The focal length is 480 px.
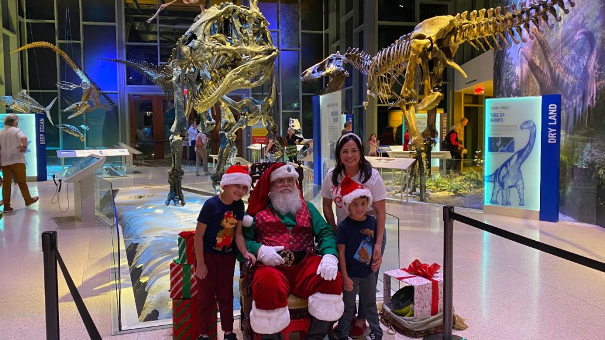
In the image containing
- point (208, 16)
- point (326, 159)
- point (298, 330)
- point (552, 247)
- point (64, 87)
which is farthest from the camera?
point (64, 87)

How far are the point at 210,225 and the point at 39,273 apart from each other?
3013mm

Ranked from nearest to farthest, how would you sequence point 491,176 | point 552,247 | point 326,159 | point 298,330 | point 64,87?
point 552,247 < point 298,330 < point 491,176 < point 326,159 < point 64,87

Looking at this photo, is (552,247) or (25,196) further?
(25,196)

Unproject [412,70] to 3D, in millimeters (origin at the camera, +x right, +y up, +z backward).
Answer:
(2006, 1813, -8688)

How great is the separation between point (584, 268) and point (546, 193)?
2.47 meters

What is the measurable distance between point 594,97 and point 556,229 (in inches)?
84.9

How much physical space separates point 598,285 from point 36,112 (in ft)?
53.3

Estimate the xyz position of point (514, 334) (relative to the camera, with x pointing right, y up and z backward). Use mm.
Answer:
(1529, -1187, -3443)

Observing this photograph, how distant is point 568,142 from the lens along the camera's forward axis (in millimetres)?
7746

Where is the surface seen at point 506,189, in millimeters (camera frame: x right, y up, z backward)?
(3329, -313, -7781)

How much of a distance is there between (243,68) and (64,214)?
441cm

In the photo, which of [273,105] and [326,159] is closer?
[273,105]

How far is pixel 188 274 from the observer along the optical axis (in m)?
3.20

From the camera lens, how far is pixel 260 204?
3.22 metres

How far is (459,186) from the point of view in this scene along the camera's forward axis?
8.91m

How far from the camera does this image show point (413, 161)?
29.0ft

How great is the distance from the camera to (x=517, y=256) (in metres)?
5.46

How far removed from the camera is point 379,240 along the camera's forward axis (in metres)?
3.19

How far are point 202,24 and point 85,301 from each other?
3989 mm

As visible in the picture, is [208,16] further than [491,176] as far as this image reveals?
No

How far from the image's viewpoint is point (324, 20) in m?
19.3

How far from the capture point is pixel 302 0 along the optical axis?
19.0m
